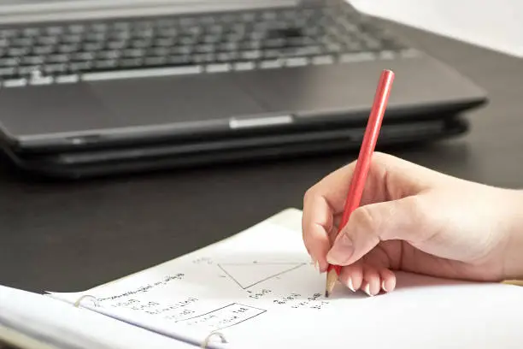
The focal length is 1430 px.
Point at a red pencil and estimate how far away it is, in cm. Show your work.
Pixel: (362, 162)
Edge pixels: (326, 296), (388, 70)
Span in pixels = sqrt((388 - 326)^2 + (296 - 70)^2) = 234 px
True span: about 16.5 cm
Depth = focal length * true span / span in pixels = 1430 * 16.5 / 234 = 100.8 cm
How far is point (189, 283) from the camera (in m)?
0.994
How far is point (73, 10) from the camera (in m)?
1.483
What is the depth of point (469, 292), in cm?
98.2
